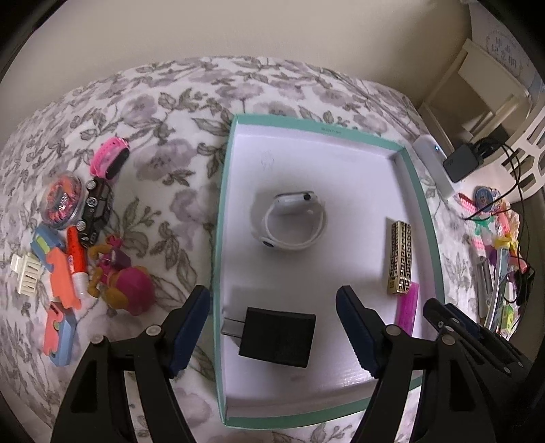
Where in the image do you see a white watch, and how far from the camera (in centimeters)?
(290, 222), 19.6 centimeters

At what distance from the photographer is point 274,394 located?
0.14 metres

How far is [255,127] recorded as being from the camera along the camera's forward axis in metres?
0.22

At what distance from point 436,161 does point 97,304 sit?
49.3 centimetres

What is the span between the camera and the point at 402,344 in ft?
0.20

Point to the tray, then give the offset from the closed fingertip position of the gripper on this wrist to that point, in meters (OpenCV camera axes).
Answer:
[218,238], offset (-0.040, -0.031, 0.024)

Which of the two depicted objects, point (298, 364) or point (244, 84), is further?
point (244, 84)

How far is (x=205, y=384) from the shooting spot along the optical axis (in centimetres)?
13.9

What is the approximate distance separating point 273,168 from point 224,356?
188 millimetres

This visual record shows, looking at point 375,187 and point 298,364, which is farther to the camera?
point 375,187

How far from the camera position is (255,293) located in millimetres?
171

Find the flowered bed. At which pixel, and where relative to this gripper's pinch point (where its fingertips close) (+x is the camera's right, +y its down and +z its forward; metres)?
(153, 136), offset (-0.149, -0.159, 0.084)

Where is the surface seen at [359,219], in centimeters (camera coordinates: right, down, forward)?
(9.4, -1.6, 21.0)

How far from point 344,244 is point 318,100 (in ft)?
0.78

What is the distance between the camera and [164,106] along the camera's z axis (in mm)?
234

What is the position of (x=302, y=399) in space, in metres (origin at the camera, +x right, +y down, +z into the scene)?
(0.028, 0.148, 0.143)

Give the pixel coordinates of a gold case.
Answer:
[400,258]

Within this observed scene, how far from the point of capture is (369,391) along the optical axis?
0.15 meters

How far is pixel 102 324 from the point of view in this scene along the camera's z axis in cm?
13.8

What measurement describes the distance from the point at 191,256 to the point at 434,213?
1.056 feet

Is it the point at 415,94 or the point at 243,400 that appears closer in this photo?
the point at 243,400
